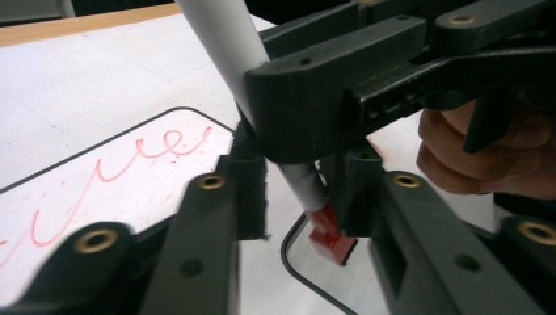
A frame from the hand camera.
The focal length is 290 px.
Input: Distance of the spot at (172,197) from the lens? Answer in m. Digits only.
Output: 0.195
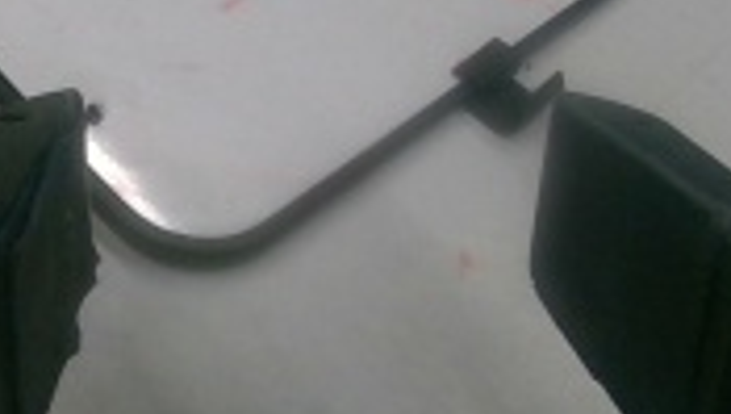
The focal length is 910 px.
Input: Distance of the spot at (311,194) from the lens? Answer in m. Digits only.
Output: 0.169
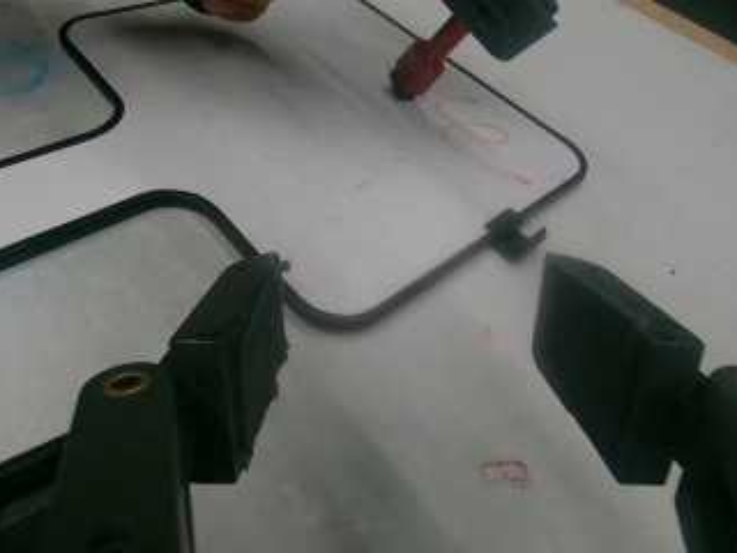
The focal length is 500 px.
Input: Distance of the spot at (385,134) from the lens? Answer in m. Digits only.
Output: 0.216
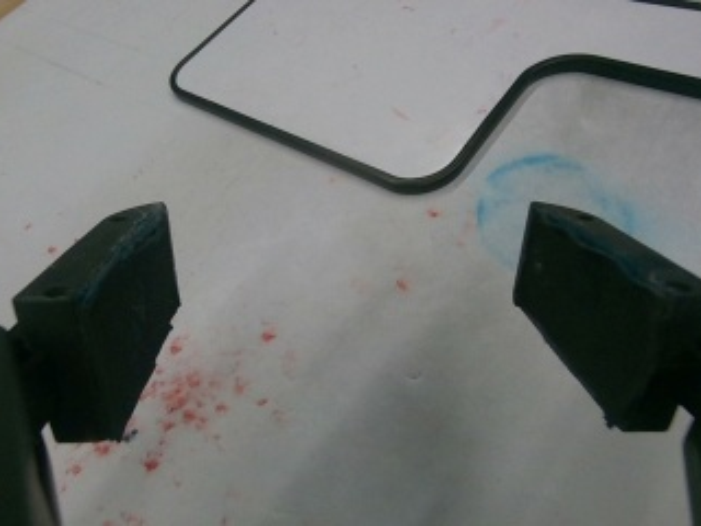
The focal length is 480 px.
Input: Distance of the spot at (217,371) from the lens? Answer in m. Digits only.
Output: 0.148
